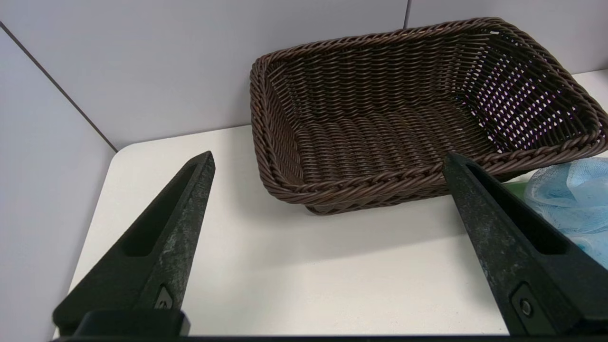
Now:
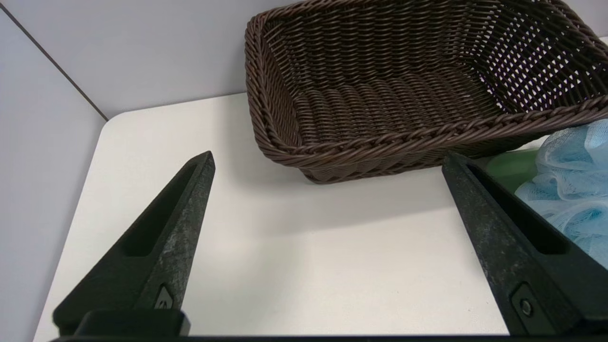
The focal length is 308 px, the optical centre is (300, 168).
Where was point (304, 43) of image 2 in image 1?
[305, 81]
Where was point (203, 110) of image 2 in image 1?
[208, 142]
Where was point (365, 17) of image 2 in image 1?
[362, 58]
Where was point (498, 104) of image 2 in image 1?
[489, 137]
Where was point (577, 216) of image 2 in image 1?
hidden
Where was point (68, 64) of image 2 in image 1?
[83, 101]
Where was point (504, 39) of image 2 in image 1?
[492, 77]
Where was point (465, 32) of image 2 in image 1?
[455, 69]
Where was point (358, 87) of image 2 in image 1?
[357, 121]
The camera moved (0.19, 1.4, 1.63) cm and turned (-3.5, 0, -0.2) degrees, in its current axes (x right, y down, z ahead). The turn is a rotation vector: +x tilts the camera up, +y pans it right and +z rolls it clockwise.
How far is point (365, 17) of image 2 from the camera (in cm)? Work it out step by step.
Match in image 1: (362, 58)
Lens distortion: small
Corrected for the turn = (362, 58) rotated by (3.5, 0, 0.2) degrees = (364, 37)
Parallax in y = 37 − 17 = 20 px
Pixels from centre = 37 − 168 = -131 px
Depth = (focal length × move down − pixels from centre × move ahead) ÷ parallax = (308 × 1.4 − (-131) × 1.63) ÷ 20 = (431.2 − (-213.53)) ÷ 20 = 644.73 ÷ 20 = 32.2 cm
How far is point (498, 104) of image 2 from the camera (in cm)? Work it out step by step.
Match in image 1: (489, 137)
Lens distortion: small
Corrected for the turn = (489, 137) rotated by (3.5, 0, 0.2) degrees = (491, 119)
Parallax in y = 119 − 104 = 15 px
Pixels from centre = 119 − 168 = -49 px
Depth = (focal length × move down − pixels from centre × move ahead) ÷ parallax = (308 × 1.4 − (-49) × 1.63) ÷ 15 = (431.2 − (-79.87)) ÷ 15 = 511.07 ÷ 15 = 34.1 cm
